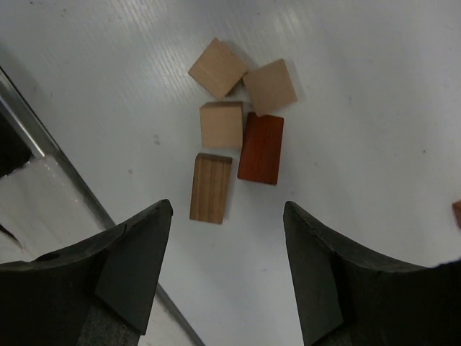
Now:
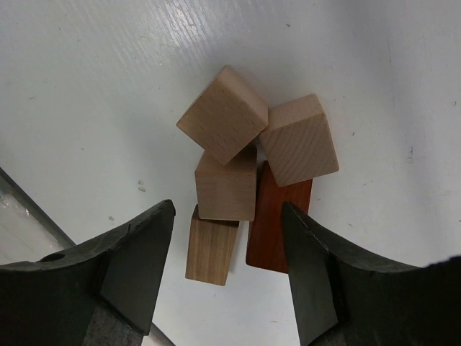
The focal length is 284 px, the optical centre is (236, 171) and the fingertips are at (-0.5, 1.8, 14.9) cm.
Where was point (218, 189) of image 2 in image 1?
[216, 121]
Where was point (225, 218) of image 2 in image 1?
[221, 149]
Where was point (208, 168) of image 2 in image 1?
[208, 106]
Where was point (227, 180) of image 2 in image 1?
[222, 114]
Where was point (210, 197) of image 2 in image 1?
[210, 129]
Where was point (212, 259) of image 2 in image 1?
[211, 197]
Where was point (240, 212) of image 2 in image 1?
[232, 139]
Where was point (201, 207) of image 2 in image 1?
[204, 139]
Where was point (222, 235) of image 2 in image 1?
[219, 172]
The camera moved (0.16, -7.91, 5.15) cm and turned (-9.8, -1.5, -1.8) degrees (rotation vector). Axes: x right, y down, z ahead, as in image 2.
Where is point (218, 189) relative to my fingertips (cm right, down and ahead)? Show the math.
Same point in image 1: (216, 121)
Lens distortion: small
With the camera's turn undone = (216, 121) rotated by (9.8, 1.5, 1.8) degrees = (225, 68)
Shift in y = 68 − 189 = -121 px
Pixels from centre = 68 − 171 = -103 px
Depth = (focal length × move down − pixels from centre × move ahead) ÷ shift = (284 × (-7.91) − (-103) × 5.15) ÷ (-121) = (-2246.44 − (-530.45)) ÷ (-121) = -1715.99 ÷ (-121) = 14.2 cm
Right of the camera = (x − centre x) × depth ÷ focal length = (218 − 236) × 14.2 ÷ 284 = -0.9 cm
Down from the camera = (y − centre y) × depth ÷ focal length = (189 − 171) × 14.2 ÷ 284 = 0.9 cm
From the fingertips = (right, down, depth) − fingertips = (-0.9, 0.9, 14.2) − (-0.5, 1.8, 14.9) = (-0.4, -0.9, -0.7) cm
Between the fingers? maybe
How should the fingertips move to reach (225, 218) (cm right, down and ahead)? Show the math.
Same point in image 1: (221, 149)
Lens distortion: small
With the camera's turn undone = (221, 149) rotated by (9.8, 1.5, 1.8) degrees = (230, 99)
Shift in y = 99 − 218 = -119 px
Pixels from centre = 99 − 171 = -72 px
Depth = (focal length × move down − pixels from centre × move ahead) ÷ shift = (284 × (-7.91) − (-72) × 5.15) ÷ (-119) = (-2246.44 − (-370.8)) ÷ (-119) = -1875.64 ÷ (-119) = 15.8 cm
Right of the camera = (x − centre x) × depth ÷ focal length = (225 − 236) × 15.8 ÷ 284 = -0.6 cm
Down from the camera = (y − centre y) × depth ÷ focal length = (218 − 171) × 15.8 ÷ 284 = 2.6 cm
From the fingertips = (right, down, depth) − fingertips = (-0.6, 2.6, 15.8) − (-0.5, 1.8, 14.9) = (-0.1, 0.8, 0.9) cm
Between the fingers? maybe
